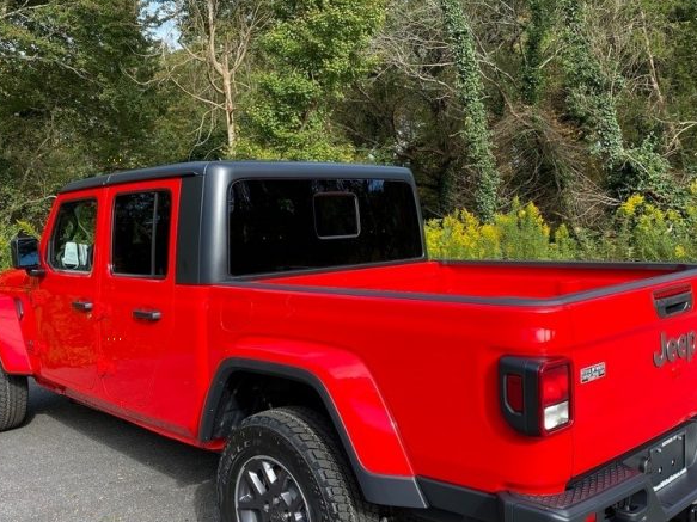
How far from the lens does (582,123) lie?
18.9 meters

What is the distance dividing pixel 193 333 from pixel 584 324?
187cm

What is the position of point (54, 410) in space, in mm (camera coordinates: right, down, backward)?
(-2579, 1311, -6005)

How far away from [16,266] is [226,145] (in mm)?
21476

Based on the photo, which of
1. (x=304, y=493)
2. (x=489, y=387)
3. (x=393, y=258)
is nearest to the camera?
(x=489, y=387)

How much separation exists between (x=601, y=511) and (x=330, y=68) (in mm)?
19007

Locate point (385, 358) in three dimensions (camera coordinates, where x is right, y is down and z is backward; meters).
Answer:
(0.14, 0.36, -2.53)

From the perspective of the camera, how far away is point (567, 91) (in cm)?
1917

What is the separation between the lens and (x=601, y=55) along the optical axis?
19.2m

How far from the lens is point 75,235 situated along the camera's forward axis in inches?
175

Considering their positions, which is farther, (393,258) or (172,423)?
(393,258)

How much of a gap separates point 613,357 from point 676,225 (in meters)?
9.70

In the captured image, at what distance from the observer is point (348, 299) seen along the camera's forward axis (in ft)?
8.74

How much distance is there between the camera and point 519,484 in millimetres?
2245

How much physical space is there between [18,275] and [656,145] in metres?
18.1

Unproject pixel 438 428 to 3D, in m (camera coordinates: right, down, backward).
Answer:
(0.31, 0.58, -2.39)

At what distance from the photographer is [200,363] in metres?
3.31

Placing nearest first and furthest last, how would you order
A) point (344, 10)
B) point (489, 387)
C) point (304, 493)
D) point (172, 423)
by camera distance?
point (489, 387), point (304, 493), point (172, 423), point (344, 10)

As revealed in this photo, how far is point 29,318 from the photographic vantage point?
4.95 meters

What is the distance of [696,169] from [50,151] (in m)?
19.8

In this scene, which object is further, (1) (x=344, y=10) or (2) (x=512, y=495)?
(1) (x=344, y=10)

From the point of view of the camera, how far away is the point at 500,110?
22661 mm

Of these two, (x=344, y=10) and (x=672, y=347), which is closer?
(x=672, y=347)
